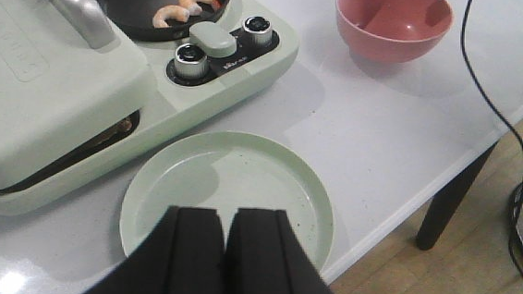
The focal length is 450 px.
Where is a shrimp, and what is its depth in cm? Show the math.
Location: (170, 12)
Edge pixels: (152, 20), (188, 10)
Apparent size = sqrt((188 - 152)^2 + (20 - 10)^2) = 37 px
True size ≈ 4.2 cm
Depth = focal length * true size / apparent size = 450 * 4.2 / 37 = 51.1 cm
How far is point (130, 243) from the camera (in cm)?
38.2
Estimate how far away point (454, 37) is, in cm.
59.5
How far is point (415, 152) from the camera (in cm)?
47.2
